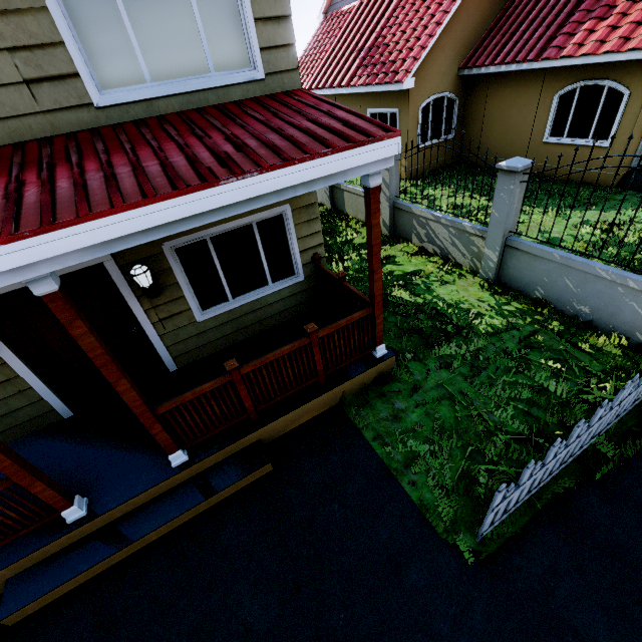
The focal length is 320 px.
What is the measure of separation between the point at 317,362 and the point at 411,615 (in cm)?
282

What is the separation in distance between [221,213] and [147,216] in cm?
58

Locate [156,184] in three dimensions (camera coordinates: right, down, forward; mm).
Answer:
(-1340, -1119, 2623)

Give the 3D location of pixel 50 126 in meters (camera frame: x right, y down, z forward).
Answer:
(-2.86, -2.05, 3.40)

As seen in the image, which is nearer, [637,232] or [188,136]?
[188,136]

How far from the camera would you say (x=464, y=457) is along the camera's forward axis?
13.5 feet

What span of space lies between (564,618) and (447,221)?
6.70m

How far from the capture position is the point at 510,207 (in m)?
5.85

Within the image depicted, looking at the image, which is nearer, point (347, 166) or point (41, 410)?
point (347, 166)

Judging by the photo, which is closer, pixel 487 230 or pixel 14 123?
pixel 14 123

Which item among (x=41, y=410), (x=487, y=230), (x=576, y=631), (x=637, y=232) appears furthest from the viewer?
(x=637, y=232)

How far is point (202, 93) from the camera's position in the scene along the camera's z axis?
3891 mm

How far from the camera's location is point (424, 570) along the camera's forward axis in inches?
130

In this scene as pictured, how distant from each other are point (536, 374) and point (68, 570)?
6513mm

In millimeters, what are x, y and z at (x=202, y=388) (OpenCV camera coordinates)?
(-1405, 800, 3795)

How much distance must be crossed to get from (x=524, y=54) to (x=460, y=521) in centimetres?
1332

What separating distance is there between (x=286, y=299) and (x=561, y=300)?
501 centimetres

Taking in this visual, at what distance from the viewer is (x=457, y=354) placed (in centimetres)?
523

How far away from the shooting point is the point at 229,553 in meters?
3.60

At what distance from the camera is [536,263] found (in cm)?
595

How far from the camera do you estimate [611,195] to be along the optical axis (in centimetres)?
945

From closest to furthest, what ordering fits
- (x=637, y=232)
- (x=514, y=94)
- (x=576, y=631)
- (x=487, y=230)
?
(x=576, y=631)
(x=487, y=230)
(x=637, y=232)
(x=514, y=94)

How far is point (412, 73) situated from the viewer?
10.9 meters
